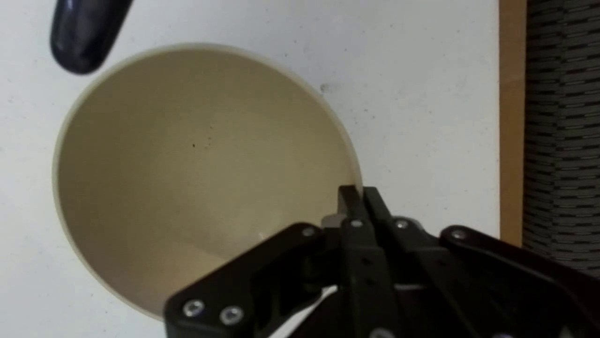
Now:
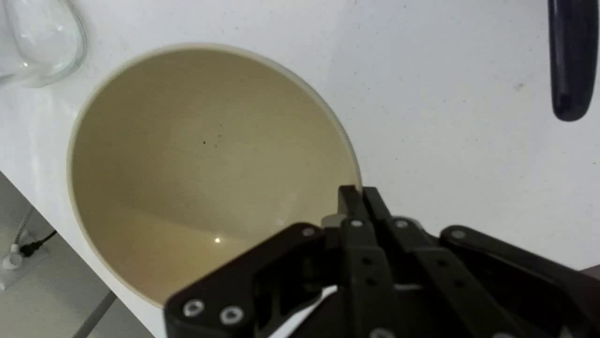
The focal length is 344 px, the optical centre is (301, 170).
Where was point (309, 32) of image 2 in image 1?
out of view
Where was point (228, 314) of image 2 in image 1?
on the gripper
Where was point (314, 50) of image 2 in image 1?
out of view
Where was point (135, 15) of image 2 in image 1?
out of view
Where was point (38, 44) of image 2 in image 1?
out of view
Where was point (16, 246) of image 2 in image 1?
out of view
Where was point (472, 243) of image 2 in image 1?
on the gripper
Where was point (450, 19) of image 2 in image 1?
out of view
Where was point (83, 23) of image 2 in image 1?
out of view
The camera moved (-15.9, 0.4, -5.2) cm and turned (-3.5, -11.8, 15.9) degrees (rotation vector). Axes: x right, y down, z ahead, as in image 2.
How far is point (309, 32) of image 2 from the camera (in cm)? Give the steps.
Same point in image 1: out of view, so can't triangulate
Estimated depth ≈ 27.3 cm
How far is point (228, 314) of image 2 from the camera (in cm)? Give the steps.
Same point in image 1: it moves with the camera, so can't triangulate
Estimated depth ≈ 8.6 cm
